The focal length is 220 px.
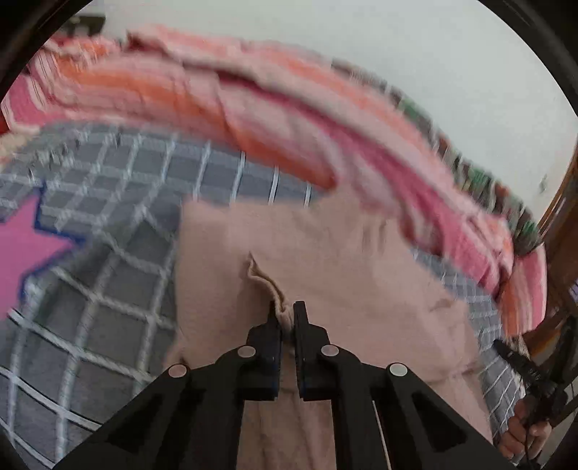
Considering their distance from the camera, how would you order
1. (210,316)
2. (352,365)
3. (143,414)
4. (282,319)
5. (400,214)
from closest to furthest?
(143,414)
(352,365)
(282,319)
(210,316)
(400,214)

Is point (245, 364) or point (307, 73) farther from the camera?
point (307, 73)

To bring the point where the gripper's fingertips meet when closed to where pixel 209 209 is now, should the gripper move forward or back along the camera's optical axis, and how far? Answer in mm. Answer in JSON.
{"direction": "forward", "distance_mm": 36}

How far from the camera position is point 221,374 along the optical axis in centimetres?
6.4

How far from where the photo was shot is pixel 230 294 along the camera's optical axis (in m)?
0.134

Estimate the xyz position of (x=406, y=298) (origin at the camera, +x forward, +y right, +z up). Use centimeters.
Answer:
(23.7, 14.6, -5.7)

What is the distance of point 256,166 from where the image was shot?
24.0 centimetres

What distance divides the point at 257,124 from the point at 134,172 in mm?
172

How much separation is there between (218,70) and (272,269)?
0.296 metres

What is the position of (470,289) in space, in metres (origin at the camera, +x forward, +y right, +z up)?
(0.357, 0.406, -0.084)

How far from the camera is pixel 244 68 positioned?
0.225 m

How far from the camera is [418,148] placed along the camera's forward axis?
30.4cm

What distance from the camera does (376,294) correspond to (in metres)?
0.216

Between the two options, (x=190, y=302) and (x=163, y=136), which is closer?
(x=190, y=302)

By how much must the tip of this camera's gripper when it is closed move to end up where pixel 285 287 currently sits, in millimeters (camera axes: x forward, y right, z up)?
(34, 0, 8)

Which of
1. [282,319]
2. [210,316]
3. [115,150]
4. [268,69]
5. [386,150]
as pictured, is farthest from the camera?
[386,150]

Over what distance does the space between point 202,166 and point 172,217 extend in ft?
0.245

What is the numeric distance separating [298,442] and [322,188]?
31.0 centimetres

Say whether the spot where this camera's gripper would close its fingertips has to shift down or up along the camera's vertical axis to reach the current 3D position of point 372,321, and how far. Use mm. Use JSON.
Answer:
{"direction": "down", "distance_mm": 29}

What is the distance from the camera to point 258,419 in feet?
0.297

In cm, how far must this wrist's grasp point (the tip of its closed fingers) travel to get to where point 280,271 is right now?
4.8

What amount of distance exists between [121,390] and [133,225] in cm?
11.5

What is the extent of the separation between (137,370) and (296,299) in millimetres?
119

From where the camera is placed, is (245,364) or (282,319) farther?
(282,319)

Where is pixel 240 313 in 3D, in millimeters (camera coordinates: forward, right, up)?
(128, -27, -37)

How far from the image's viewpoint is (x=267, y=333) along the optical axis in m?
0.089

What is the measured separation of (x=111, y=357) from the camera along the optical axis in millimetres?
82
